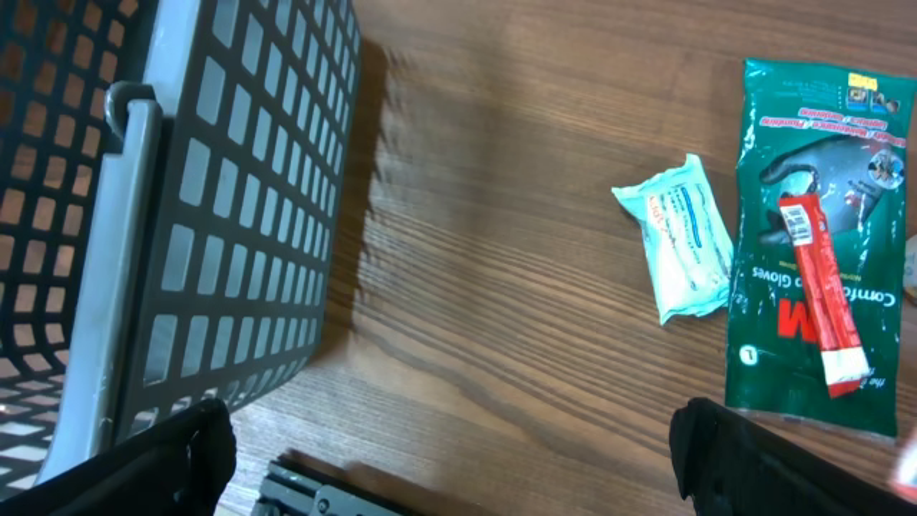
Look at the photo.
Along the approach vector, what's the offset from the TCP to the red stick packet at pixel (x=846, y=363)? 206 millimeters
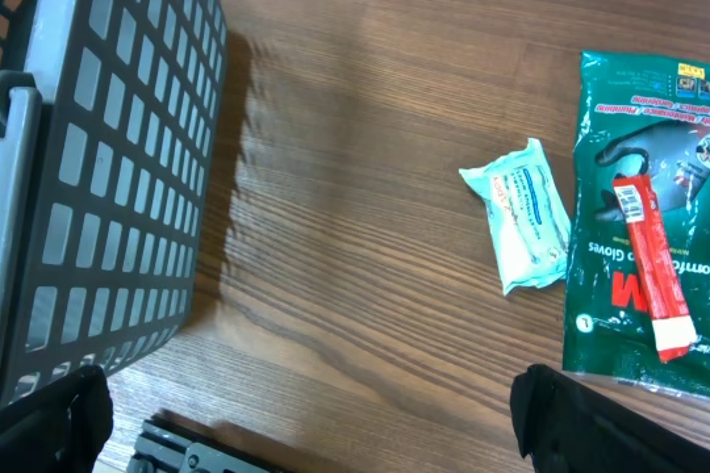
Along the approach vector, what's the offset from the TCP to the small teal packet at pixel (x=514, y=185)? 275 millimeters
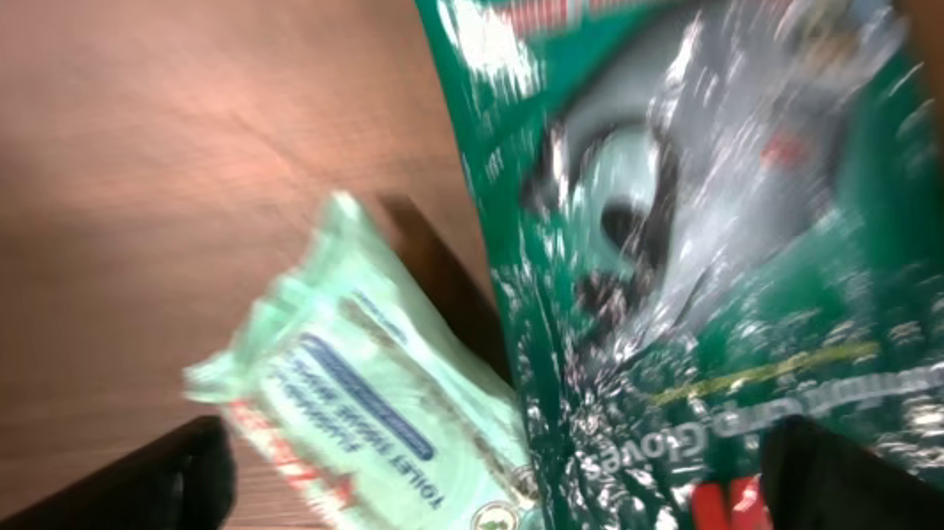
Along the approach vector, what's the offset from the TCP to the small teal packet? 54 millimeters
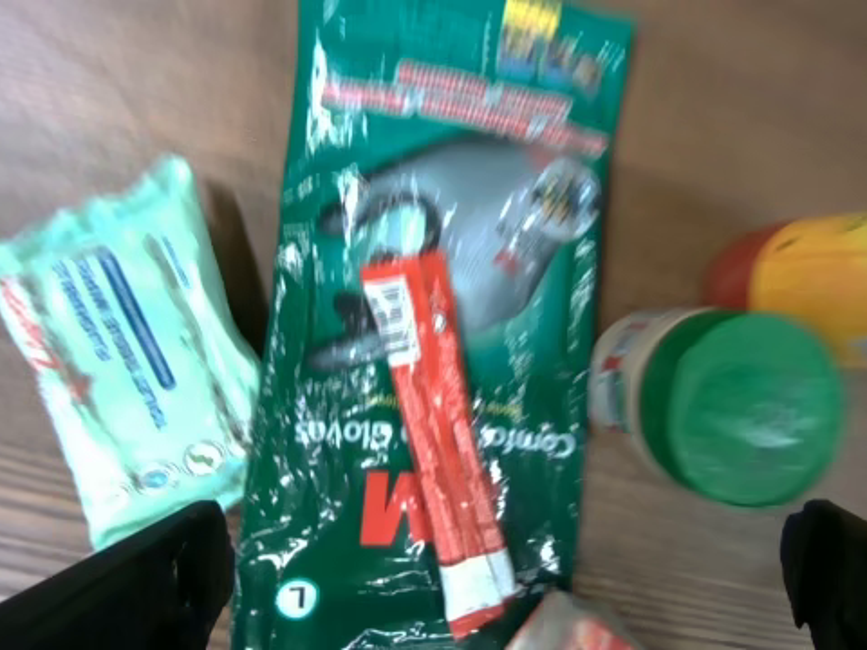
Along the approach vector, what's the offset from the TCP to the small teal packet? 105 millimeters
